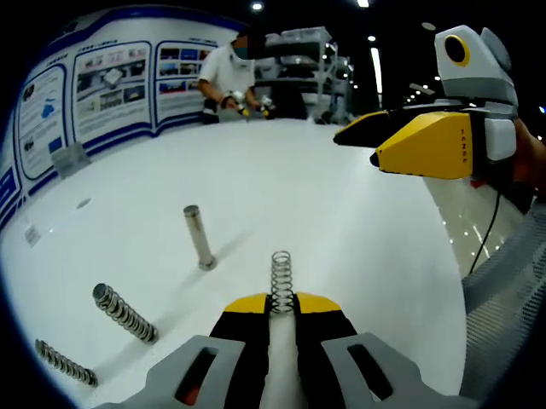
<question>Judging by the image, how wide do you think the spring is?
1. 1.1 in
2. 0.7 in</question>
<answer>2</answer>
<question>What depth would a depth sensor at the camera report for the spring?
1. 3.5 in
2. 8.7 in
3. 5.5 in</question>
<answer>3</answer>
